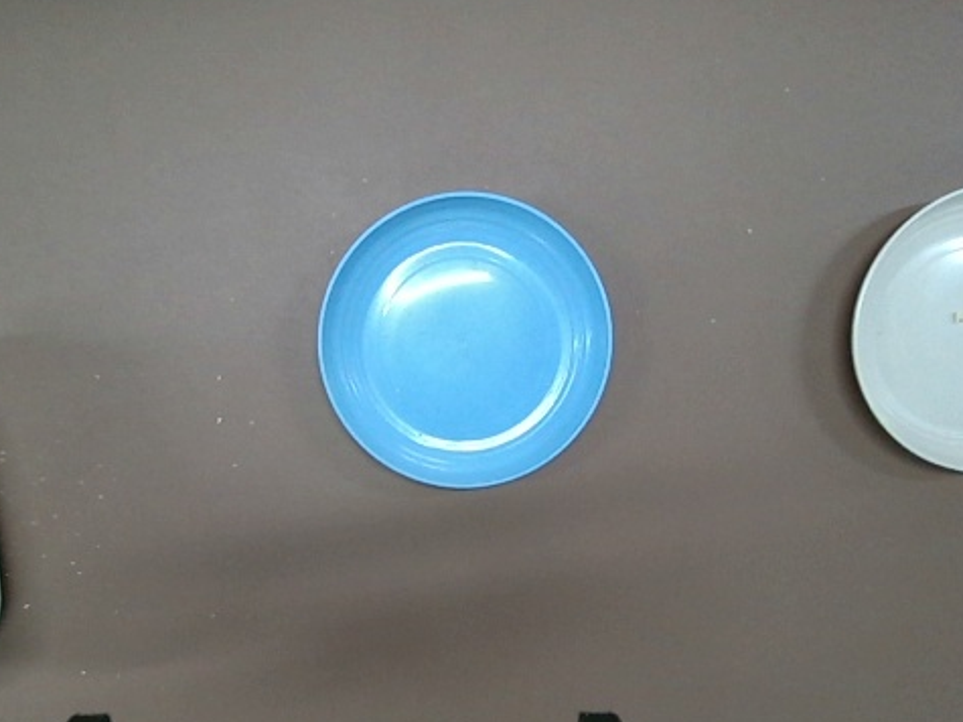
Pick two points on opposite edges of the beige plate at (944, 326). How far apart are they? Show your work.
Real size ~ 18.5 cm
Edge pixels: (944, 197), (944, 467)
Size in pixels = 467 - 197 = 270 px
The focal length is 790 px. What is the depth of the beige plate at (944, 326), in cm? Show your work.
Depth = focal length * real size / size in pixels = 790 * 18.5 / 270 = 54.1 cm
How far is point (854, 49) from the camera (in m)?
0.533
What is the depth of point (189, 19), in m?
0.526
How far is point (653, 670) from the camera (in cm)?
58.1
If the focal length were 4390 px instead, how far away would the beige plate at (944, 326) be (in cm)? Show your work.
Depth = focal length * real size / size in pixels = 4390 * 18.5 / 270 = 300.8 cm
